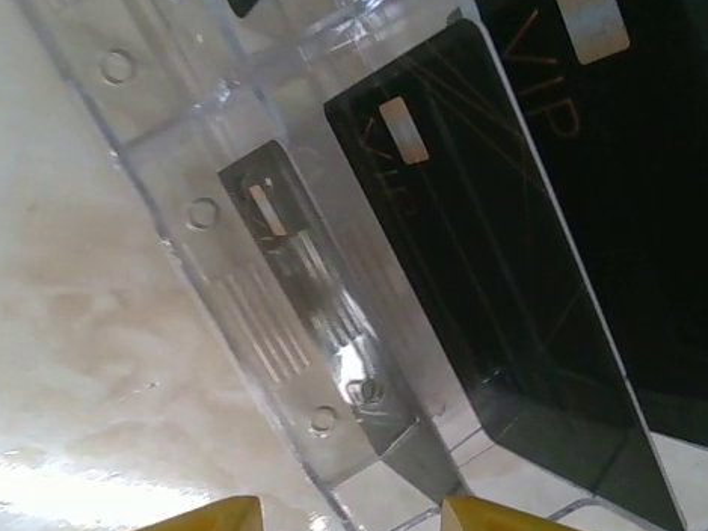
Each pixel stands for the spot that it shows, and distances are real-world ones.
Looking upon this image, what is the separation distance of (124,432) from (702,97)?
0.449ft

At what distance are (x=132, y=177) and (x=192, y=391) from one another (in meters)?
0.054

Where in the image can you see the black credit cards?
(498,310)

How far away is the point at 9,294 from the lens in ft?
0.440

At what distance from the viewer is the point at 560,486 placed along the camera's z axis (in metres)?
0.176

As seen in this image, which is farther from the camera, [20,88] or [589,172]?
[20,88]

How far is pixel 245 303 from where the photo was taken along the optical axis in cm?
14.7

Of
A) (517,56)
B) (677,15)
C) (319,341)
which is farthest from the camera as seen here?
(319,341)

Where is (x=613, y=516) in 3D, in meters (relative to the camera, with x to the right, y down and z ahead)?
(0.082, 0.080, 0.183)

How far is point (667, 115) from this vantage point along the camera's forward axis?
0.079 meters

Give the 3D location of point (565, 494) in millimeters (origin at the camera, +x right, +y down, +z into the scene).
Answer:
(64, 70, 177)

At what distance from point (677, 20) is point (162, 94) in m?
0.104

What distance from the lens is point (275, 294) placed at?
0.148 metres

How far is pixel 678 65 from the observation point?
75 millimetres

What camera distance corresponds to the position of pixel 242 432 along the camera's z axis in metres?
0.151

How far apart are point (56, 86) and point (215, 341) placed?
0.068 metres

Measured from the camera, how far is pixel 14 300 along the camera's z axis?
0.441 ft

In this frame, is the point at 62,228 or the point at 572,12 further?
the point at 62,228

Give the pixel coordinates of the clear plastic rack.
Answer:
(243, 234)
